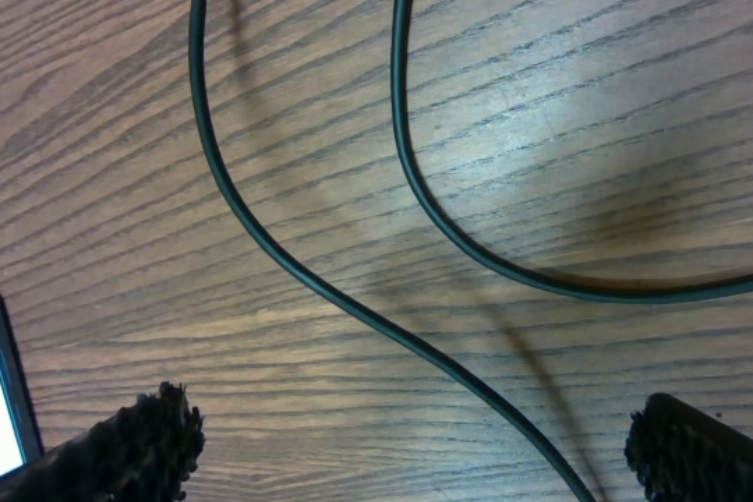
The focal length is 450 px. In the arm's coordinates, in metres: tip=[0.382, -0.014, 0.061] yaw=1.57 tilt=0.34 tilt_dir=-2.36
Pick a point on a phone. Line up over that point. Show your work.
Phone: pixel (11, 438)
Going straight down, the gripper lands at: (472, 313)
Error right in the image ≈ -0.231 m
Error up in the image ≈ -0.086 m
Image right, in the arm's axes = (cos(yaw), sin(yaw)) = (cos(1.57), sin(1.57)) = (0.001, 1.000)
Image up, in the arm's axes = (-sin(yaw), cos(yaw)) = (-1.000, 0.001)
Move = error right * image right + error up * image up = -0.231 * (0.001, 1.000) + (-0.086) * (-1.000, 0.001) = (0.086, -0.231) m
Target = tip + move = (0.382, -0.014) + (0.086, -0.231) = (0.468, -0.245) m
Distance to move = sqrt(0.086^2 + (-0.231)^2) = 0.246 m
Lined up before the move (within 0.02 m)? 0.246 >= 0.02, so no
